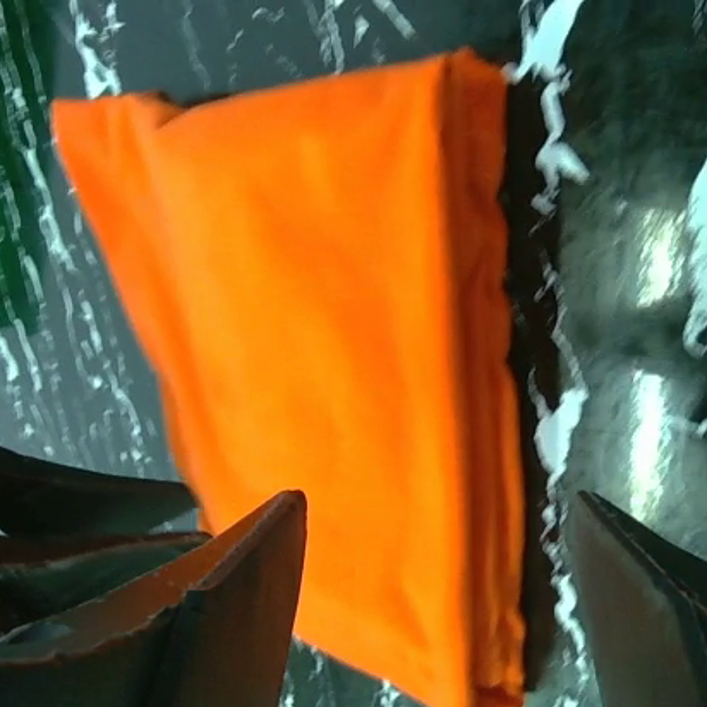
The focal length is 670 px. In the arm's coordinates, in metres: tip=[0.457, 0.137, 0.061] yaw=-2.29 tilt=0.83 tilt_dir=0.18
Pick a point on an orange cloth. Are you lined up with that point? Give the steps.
Orange cloth: at (302, 235)
Spot straight below the gripper: (558, 434)
Offset right in the picture ≈ -0.057 m
Offset up in the picture ≈ 0.053 m
Picture right, in the arm's axes = (cos(yaw), sin(yaw)) = (cos(-2.29), sin(-2.29)) = (-0.659, -0.752)
Picture up, in the arm's axes = (-sin(yaw), cos(yaw)) = (0.752, -0.659)
Move = offset right × picture right + offset up × picture up = -0.057 × (-0.659, -0.752) + 0.053 × (0.752, -0.659) = (0.077, 0.008) m
Goal = tip + move = (0.457, 0.137) + (0.077, 0.008) = (0.534, 0.145) m
Distance to move = √(0.077² + 0.008²) = 0.077 m
Lined up (within 0.02 m)? 0.077 ≥ 0.02, so no
